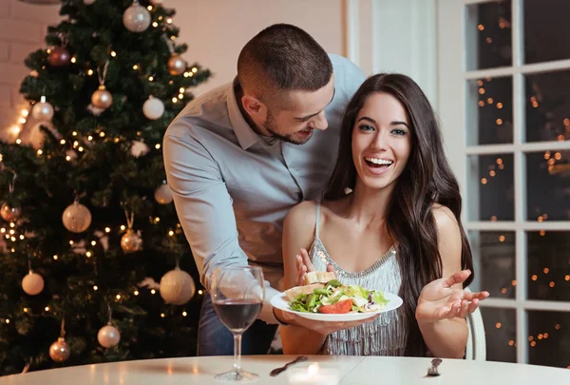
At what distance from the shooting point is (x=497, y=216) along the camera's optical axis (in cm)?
346

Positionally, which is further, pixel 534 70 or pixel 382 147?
pixel 534 70

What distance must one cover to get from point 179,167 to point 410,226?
0.74m

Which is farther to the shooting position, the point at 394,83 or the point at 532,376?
the point at 394,83

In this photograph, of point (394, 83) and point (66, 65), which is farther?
point (66, 65)

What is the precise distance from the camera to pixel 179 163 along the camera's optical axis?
2.27 m

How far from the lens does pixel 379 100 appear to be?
212 centimetres

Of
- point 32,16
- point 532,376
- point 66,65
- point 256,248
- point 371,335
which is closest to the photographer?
point 532,376

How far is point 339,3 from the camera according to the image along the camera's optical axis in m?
3.60

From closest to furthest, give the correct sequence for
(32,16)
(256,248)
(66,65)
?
(256,248) < (66,65) < (32,16)

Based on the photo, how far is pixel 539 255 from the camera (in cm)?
334

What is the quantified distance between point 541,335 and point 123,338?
191 cm

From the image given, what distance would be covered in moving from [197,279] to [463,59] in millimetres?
1663

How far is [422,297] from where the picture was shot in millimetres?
1665

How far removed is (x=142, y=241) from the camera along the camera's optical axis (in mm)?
3217

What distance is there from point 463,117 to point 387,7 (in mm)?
668

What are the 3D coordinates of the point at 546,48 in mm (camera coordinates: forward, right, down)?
(3314, 1205, -665)

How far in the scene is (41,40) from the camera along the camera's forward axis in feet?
14.4

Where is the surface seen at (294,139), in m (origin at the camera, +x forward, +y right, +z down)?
(2.14, 0.03, -0.16)

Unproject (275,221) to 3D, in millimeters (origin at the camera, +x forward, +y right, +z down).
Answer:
(2383, -33, 94)

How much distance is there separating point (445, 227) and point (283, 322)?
66 centimetres

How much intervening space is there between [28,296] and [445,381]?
98.0 inches

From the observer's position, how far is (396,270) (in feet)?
6.82
